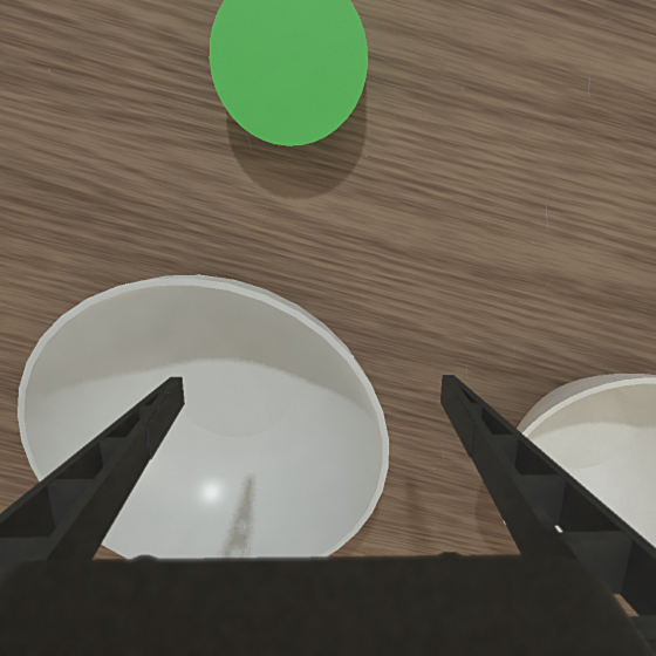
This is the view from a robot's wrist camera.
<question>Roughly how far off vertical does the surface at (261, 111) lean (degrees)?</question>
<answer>90 deg</answer>
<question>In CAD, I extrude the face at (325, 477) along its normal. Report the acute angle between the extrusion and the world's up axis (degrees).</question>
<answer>56 deg</answer>
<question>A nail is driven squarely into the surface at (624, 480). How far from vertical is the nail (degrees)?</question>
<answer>54 deg</answer>
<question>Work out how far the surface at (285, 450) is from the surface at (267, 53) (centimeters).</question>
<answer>21.2 cm</answer>
